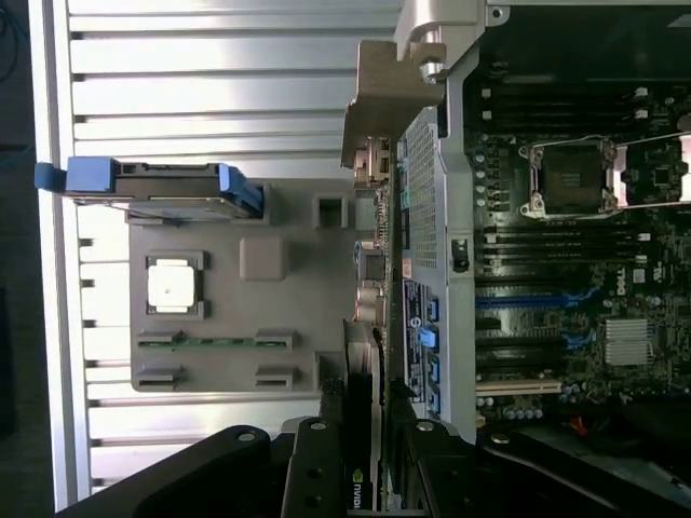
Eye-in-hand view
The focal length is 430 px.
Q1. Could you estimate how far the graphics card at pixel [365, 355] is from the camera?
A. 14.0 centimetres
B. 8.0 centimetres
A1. A

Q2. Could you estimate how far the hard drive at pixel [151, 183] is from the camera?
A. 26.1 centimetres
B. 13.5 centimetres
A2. A

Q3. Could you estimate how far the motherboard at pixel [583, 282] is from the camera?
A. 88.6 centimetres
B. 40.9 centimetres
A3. B

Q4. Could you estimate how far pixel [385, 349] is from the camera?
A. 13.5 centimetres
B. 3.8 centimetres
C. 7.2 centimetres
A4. A

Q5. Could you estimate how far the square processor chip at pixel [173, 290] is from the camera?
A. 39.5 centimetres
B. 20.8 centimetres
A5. A

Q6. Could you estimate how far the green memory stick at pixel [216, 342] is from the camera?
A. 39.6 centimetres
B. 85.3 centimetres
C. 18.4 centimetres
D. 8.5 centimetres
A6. A

